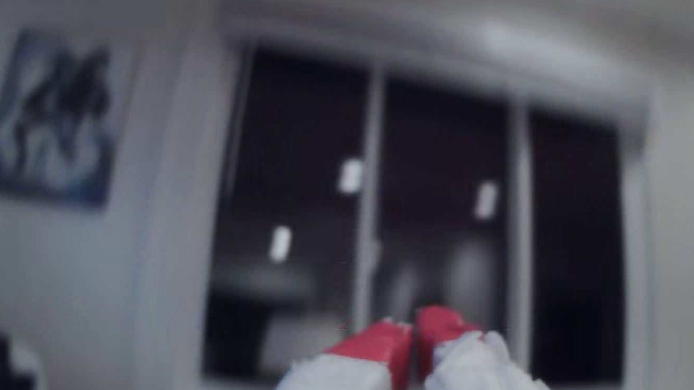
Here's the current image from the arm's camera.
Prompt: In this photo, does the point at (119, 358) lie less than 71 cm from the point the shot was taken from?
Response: no

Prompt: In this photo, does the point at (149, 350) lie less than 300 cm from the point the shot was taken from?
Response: yes

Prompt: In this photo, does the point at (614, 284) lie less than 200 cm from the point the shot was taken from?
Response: yes

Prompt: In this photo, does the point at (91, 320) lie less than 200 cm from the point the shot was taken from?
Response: yes

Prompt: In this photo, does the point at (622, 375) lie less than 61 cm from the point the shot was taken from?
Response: no

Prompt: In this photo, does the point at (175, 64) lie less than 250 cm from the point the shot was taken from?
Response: yes

